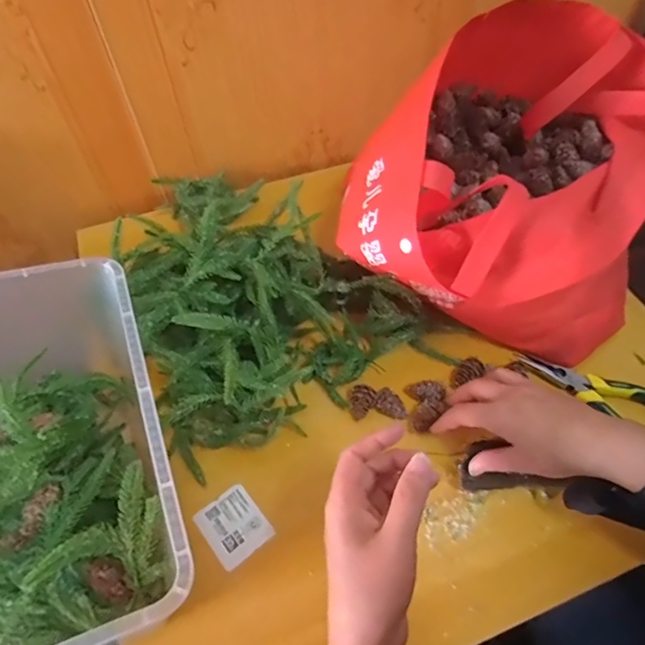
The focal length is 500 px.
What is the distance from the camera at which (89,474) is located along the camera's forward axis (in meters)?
0.40

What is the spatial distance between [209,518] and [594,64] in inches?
23.25

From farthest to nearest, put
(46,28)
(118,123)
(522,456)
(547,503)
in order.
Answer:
(118,123) > (46,28) > (547,503) > (522,456)

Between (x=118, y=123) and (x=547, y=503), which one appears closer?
(x=547, y=503)

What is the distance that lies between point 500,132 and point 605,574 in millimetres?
468

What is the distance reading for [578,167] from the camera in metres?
0.51

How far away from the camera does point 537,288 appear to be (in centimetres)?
43.6

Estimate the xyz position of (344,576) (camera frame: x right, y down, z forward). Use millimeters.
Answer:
(12, 140, 273)

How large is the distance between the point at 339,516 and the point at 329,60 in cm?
54.4

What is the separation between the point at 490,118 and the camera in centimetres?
59.0

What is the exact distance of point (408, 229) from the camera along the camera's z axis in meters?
0.40

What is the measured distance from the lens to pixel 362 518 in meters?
0.29

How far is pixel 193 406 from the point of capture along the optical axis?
436 millimetres

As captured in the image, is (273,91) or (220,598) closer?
(220,598)

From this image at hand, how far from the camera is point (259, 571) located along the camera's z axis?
1.345ft

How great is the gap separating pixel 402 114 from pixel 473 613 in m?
0.43

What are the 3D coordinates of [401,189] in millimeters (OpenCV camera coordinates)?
(66, -110, 414)

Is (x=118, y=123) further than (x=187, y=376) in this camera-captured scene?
Yes

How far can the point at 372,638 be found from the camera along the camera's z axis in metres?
0.26

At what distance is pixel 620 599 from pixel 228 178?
659 millimetres

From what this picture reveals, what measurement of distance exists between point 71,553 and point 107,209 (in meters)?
0.49

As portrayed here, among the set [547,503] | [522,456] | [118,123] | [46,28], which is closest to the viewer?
[522,456]

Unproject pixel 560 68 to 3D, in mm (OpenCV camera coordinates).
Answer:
(255, -271, 532)
